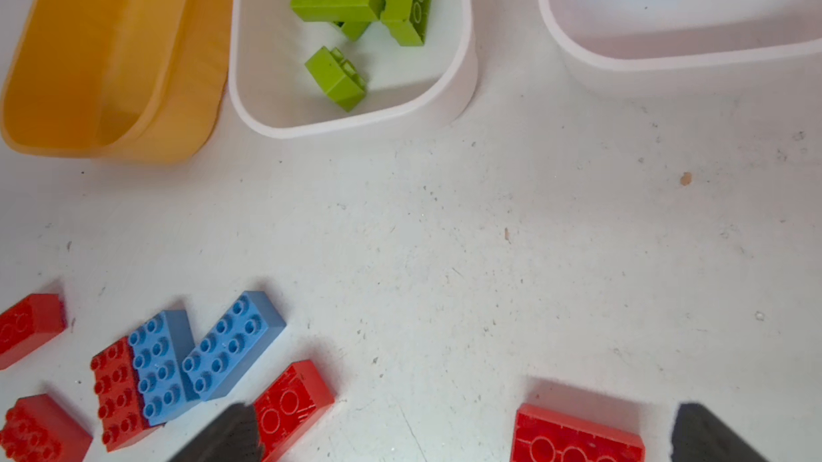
Using only one horizontal arrow key, which one, left or right, walks a crosshair from the red lego at pixel [598, 456] onto the light blue brick at pixel [252, 323]?
A. left
B. right
A
Rotate the picture 90 degrees anticlockwise: which edge, bottom or top, is the light blue brick at pixel [252, 323] now closer to?
A. bottom
B. top
A
Is the part of the yellow-orange container at pixel [118, 73] lost if only the right half of the frame is kept?
A. no
B. yes
B
If a gradient fades the image to black at its top edge, which of the red lego at pixel [598, 456] or the light blue brick at pixel [252, 323] would be dimmed more?
A. the red lego
B. the light blue brick
B
